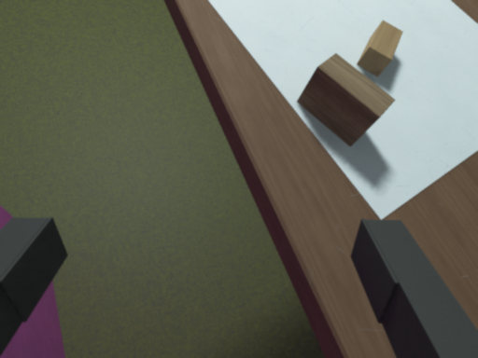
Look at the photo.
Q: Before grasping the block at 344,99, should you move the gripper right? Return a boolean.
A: true
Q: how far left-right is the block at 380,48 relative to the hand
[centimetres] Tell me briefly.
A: 16.0 cm to the right to line up with the block at 380,48.
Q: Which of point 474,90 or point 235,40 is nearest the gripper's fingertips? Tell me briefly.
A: Point 235,40, it's closer.
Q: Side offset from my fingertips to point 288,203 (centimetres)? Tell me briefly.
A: That's 4.9 cm to the right.
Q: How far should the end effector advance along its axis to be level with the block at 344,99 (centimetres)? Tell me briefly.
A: 16.5 cm or so.
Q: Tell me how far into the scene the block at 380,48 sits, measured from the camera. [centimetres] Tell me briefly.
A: I'd say 32.0 cm.
